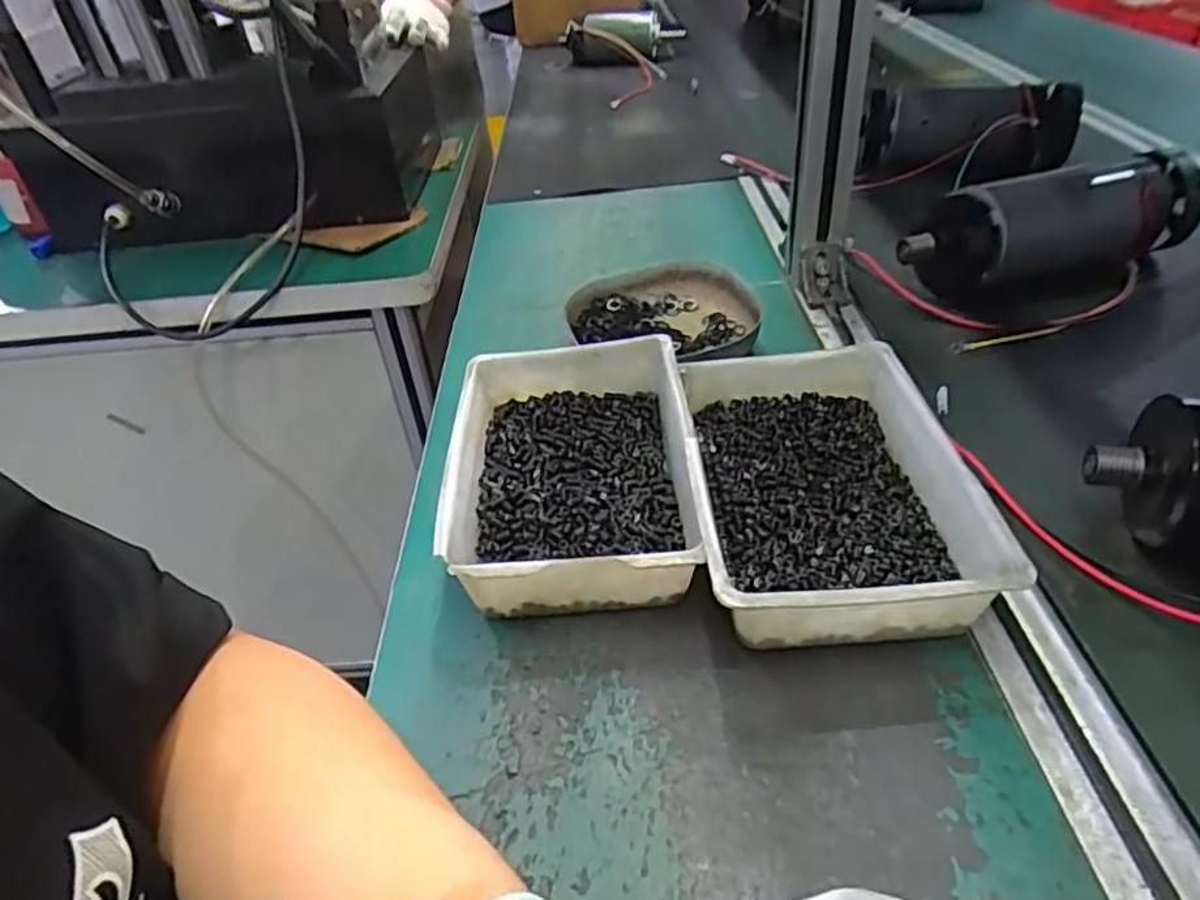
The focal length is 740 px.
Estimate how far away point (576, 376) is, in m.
0.423
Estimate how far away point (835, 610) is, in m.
0.388
